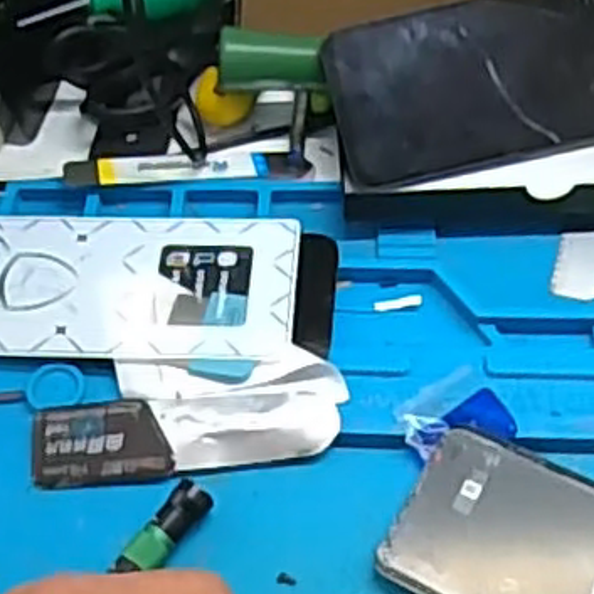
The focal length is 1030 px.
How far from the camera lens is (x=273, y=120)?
52.4 centimetres

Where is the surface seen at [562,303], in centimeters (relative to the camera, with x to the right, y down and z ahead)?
(11.3, 0.3, 44.9)

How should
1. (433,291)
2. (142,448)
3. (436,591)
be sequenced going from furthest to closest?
(433,291) → (142,448) → (436,591)

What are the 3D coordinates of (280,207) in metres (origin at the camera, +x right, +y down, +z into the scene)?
(-0.008, -0.041, 0.480)

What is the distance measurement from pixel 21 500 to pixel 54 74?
236 millimetres

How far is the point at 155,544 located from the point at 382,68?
0.772 ft

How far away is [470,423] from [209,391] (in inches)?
4.08

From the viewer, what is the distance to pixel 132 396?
1.372ft

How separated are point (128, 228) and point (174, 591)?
0.197 m

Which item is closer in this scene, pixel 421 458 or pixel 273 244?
pixel 421 458

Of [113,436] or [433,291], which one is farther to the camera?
[433,291]

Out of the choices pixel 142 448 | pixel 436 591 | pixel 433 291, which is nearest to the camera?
pixel 436 591

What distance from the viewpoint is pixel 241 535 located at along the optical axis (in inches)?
15.11

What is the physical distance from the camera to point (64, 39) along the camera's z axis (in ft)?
1.721

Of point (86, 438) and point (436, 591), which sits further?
point (86, 438)

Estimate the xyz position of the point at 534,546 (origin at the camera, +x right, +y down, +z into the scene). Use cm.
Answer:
(8.5, 9.0, 37.3)

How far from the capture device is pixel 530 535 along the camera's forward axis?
0.376 meters

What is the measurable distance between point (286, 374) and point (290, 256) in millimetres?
60

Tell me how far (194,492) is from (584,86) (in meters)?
0.262

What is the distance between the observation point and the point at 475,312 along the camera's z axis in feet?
1.441

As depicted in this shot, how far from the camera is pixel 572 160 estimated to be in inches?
19.25

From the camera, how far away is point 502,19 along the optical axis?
0.485m

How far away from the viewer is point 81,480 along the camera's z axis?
397 mm
